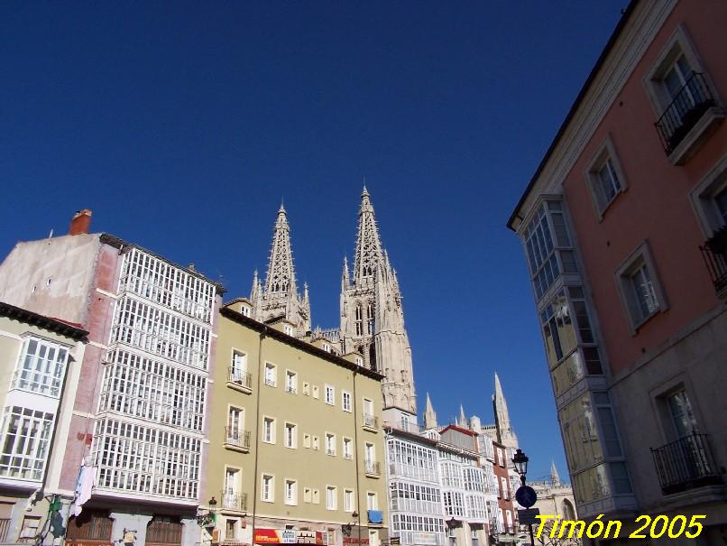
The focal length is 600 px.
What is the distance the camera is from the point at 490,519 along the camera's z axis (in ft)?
176

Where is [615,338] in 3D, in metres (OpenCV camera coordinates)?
(6.83, 1.78, 16.38)

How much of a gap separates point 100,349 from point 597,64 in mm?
22076

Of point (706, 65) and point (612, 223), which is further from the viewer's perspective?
point (612, 223)

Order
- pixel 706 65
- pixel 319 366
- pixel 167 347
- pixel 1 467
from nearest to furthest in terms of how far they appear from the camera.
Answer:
pixel 706 65 → pixel 1 467 → pixel 167 347 → pixel 319 366

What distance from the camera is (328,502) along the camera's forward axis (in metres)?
34.2

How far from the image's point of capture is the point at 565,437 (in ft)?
57.8

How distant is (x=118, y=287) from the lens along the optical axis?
1102 inches

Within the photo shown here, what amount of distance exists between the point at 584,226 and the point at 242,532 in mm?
21169

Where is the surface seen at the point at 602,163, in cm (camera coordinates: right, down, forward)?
(689, -314, 1741)

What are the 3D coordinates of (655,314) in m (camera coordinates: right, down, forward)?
(7.02, 1.00, 14.54)

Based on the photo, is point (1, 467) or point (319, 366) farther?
point (319, 366)

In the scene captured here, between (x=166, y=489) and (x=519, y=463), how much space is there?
1542 centimetres

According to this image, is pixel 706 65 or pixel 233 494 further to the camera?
pixel 233 494

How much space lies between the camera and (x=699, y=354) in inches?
505

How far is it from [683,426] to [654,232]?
14.9ft

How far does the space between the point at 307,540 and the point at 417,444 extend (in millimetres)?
16380

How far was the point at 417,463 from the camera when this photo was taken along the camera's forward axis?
45375 millimetres

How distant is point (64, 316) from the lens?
27.2m

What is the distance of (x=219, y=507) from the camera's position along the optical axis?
28094mm

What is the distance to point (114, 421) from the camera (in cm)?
2511

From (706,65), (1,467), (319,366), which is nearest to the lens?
(706,65)

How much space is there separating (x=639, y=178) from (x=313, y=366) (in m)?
25.4
